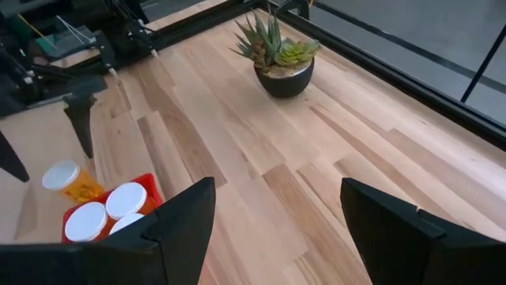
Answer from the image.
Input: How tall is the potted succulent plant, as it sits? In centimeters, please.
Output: 10.4
